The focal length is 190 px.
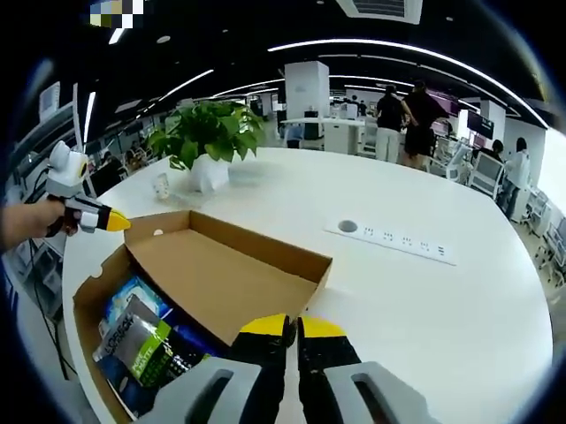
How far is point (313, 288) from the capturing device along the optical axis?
23.5 centimetres

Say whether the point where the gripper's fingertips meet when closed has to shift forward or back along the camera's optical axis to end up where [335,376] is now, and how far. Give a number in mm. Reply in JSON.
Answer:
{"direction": "back", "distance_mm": 79}

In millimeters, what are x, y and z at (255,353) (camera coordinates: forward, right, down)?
(65, -15, 53)

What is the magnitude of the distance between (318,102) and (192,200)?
495.3 cm

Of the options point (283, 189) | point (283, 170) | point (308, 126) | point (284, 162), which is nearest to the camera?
point (283, 189)

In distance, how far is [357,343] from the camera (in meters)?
0.185

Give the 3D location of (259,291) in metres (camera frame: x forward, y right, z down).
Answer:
(0.209, -0.036, 0.074)

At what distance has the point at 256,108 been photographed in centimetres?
502.9

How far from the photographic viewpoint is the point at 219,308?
163 mm

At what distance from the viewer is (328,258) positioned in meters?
0.237

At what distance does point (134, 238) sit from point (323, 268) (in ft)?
1.026

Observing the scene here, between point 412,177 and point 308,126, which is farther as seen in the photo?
point 308,126

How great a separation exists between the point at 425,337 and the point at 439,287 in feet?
0.331

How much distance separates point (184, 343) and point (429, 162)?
2756 mm

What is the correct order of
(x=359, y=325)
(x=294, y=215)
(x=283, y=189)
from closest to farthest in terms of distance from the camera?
(x=359, y=325) < (x=294, y=215) < (x=283, y=189)

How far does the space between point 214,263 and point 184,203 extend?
14.35 inches

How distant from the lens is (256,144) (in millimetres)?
498

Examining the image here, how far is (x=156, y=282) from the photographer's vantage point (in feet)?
0.544

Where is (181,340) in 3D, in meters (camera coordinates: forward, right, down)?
(0.131, -0.103, 0.106)

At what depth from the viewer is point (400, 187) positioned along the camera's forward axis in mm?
527

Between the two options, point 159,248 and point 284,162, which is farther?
point 284,162

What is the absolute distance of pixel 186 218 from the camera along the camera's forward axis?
339 millimetres

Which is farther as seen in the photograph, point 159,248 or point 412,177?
point 412,177

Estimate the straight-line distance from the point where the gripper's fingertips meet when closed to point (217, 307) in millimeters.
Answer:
94

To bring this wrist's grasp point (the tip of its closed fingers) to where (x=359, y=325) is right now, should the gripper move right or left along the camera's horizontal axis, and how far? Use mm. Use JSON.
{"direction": "right", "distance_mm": 77}

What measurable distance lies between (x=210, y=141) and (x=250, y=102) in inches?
235.90

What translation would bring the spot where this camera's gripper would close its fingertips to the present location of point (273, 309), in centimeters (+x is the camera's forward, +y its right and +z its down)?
(5.4, -2.9, 3.0)
